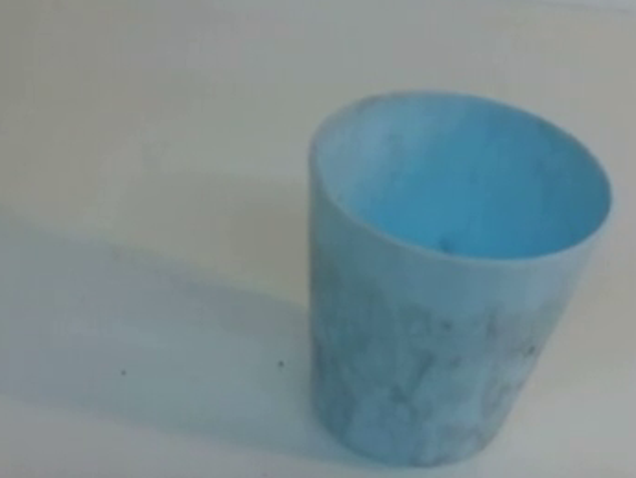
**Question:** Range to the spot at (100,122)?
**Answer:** approx. 44.5 centimetres

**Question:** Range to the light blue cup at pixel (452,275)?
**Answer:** approx. 26.0 centimetres

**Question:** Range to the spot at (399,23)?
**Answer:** approx. 53.7 centimetres

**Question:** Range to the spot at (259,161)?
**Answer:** approx. 43.6 centimetres

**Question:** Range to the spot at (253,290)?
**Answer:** approx. 37.6 centimetres

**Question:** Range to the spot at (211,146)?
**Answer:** approx. 44.0 centimetres

